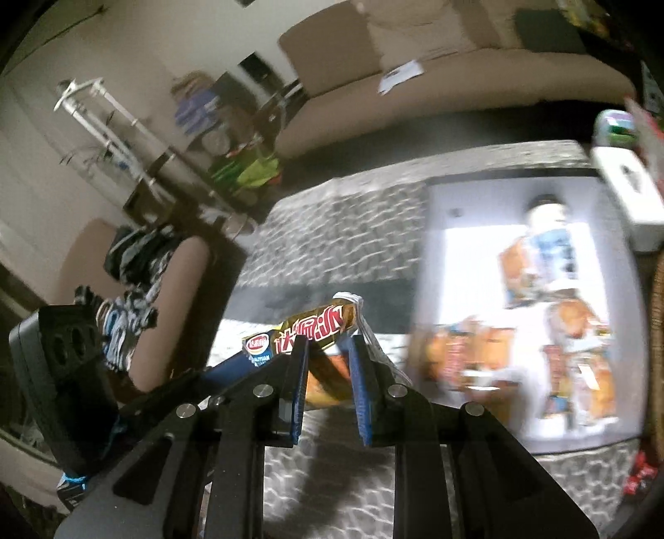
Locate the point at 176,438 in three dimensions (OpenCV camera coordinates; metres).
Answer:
(-0.043, 0.047, 0.053)

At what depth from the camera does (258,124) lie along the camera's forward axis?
1089 millimetres

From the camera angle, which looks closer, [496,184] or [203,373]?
[203,373]

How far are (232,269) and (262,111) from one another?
81.7 centimetres

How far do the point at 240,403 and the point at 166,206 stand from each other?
4.576 feet

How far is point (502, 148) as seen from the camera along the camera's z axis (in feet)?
1.350

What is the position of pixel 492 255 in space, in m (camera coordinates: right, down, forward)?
(0.256, -0.030, 0.332)

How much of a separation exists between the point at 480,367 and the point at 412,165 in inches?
18.18

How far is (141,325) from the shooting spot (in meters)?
0.788

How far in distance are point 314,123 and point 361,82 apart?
411 millimetres

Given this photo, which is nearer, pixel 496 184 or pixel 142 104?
pixel 496 184

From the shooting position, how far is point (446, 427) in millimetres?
63

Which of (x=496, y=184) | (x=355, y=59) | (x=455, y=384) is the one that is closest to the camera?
(x=455, y=384)

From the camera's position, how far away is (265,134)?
1.140 metres

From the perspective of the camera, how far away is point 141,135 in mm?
1181

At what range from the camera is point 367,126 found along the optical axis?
92.0cm

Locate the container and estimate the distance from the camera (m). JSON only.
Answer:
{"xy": [477, 257], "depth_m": 0.345}

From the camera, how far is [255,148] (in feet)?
4.223
